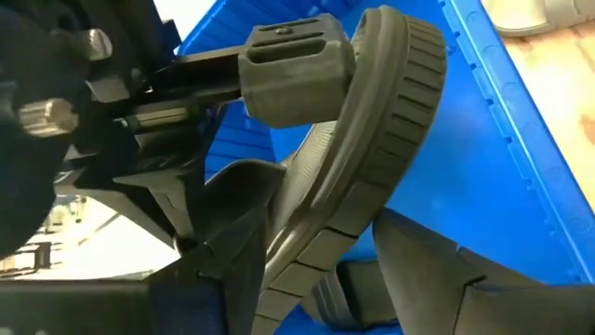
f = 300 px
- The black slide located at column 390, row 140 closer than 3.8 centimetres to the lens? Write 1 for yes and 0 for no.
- 0
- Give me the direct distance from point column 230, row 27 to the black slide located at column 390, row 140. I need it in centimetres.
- approx 51.0 centimetres
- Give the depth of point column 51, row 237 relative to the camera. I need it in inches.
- Depth: 151.7 inches.
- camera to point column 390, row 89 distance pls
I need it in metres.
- Roughly 0.087 metres.
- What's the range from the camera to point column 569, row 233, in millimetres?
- 189 millimetres or so.
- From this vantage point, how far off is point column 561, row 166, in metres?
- Looks like 0.194 metres.
